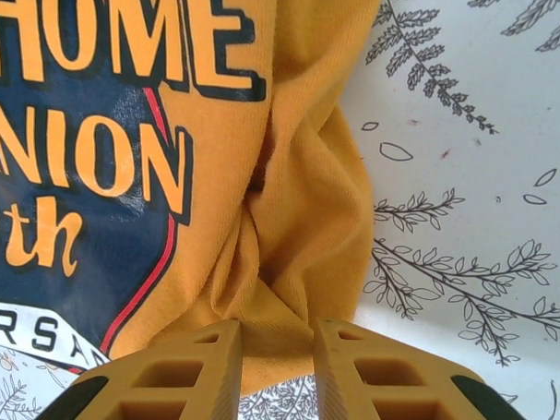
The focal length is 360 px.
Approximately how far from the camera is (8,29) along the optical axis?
91 millimetres

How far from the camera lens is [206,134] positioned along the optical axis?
83mm

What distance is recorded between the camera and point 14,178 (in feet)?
0.355

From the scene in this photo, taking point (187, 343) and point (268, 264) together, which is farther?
point (268, 264)

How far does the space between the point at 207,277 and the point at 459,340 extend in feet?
0.233

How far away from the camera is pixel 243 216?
92mm

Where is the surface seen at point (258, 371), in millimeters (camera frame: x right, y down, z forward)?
(-6, 46, 103)

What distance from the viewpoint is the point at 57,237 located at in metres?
0.113

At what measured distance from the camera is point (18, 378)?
17.7cm

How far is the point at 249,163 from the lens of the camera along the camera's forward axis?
83mm

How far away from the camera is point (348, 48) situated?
81mm

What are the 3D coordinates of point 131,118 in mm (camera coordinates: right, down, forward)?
(-37, -23, 90)

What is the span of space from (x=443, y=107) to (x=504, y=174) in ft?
0.070

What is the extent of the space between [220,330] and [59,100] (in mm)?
73

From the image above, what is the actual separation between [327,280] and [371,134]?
0.133ft

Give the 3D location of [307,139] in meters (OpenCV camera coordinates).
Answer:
(0.006, -0.016, 0.083)

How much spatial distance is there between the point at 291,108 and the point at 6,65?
78mm

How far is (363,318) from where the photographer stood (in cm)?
10.8

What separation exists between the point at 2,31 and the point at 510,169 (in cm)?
13.2

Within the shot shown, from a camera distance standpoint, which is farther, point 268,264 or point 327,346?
point 268,264
